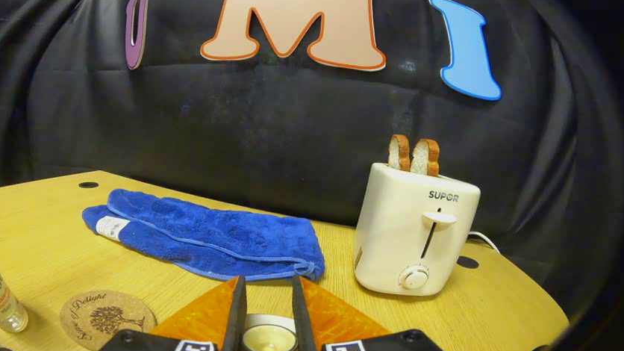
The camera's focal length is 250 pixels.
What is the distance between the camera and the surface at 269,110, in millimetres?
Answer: Looks like 450 millimetres.
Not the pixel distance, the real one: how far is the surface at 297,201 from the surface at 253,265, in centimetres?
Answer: Around 25.5 centimetres, point to point.
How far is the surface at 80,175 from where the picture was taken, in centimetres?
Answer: The surface at 80,175 sits about 47.7 centimetres away.
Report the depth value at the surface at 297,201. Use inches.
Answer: The camera is 20.1 inches from the surface at 297,201.
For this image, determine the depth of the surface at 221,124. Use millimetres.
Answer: The depth is 465 millimetres.
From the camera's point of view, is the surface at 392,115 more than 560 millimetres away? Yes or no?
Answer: no
